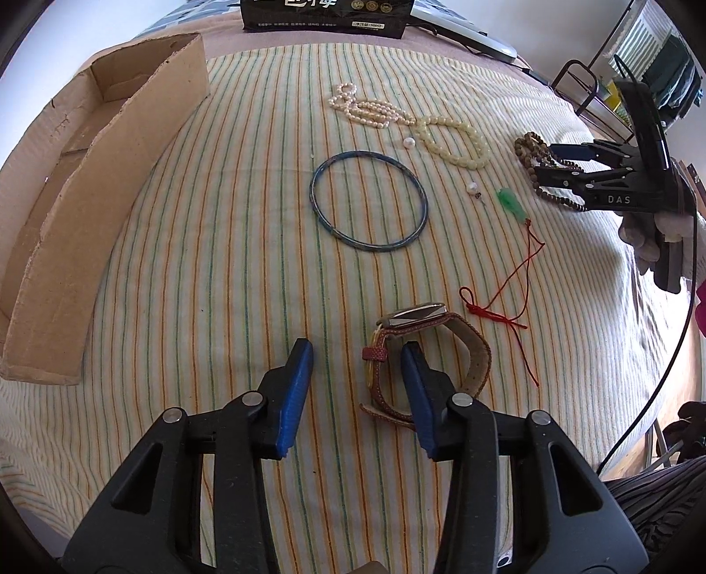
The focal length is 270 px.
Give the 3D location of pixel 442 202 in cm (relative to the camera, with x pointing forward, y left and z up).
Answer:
(16.1, -5.7, 5.3)

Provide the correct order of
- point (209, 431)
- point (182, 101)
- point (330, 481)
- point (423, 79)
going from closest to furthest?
point (209, 431) → point (330, 481) → point (182, 101) → point (423, 79)

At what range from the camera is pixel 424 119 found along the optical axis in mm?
185

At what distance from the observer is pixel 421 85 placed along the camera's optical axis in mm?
210

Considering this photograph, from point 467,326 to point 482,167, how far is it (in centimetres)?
13.5

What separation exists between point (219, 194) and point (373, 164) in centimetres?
9.7

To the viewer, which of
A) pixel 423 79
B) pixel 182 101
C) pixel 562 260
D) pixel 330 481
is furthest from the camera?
pixel 423 79

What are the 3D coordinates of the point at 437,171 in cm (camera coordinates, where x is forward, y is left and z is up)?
(17.0, -5.9, 7.9)

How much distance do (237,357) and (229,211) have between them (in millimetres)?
78

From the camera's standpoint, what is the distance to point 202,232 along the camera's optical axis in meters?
0.131

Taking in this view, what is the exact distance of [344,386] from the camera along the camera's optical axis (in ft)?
0.391

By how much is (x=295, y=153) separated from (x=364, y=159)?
44mm

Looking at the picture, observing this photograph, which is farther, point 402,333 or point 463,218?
point 463,218

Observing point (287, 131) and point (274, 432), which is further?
point (287, 131)

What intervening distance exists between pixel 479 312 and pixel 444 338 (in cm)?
2.6

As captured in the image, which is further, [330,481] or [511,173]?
[511,173]

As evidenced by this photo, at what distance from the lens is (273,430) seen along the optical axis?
67 mm

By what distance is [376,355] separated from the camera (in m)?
0.109

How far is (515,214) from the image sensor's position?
0.559 ft

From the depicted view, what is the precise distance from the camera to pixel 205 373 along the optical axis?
111mm

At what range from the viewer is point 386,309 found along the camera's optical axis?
13.3 centimetres

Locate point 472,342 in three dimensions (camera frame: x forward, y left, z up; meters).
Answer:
(0.124, -0.059, -0.028)

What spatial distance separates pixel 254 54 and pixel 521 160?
0.967 ft
